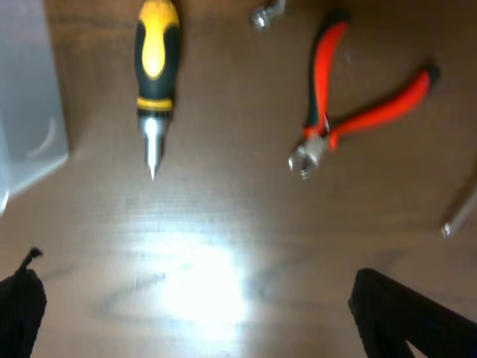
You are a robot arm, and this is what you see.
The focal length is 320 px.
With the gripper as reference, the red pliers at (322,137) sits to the right.
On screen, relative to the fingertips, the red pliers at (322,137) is higher.
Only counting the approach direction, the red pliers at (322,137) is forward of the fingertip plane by 6 inches.
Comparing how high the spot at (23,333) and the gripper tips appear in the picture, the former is lower.
